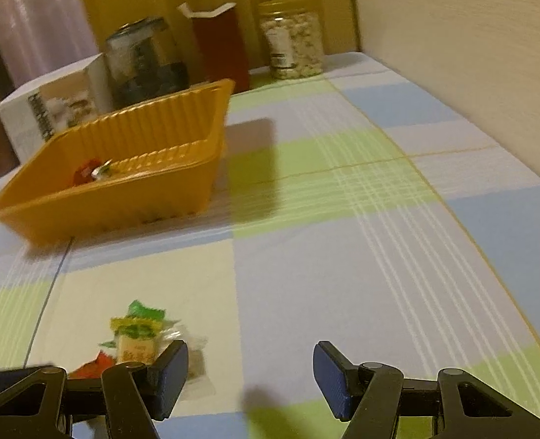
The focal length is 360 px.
[request] how far away is point (510,7) from the camera in this shot
[reply] 25.5 centimeters
[request] Compute the depth of point (240,270) in camera coordinates.
[reply] 26.5 centimeters
[request] Is the camera closer to point (300,134) than to point (320,364)?
[reply] nope
[request] Point (469,346) or point (38,333), farther from camera?
[reply] point (38,333)
[request] is the camera less than 38 centimeters away from point (459,296)
[reply] yep
[request] Measure point (38,333) to point (300,134), straight line.
[reply] 34.3 centimeters
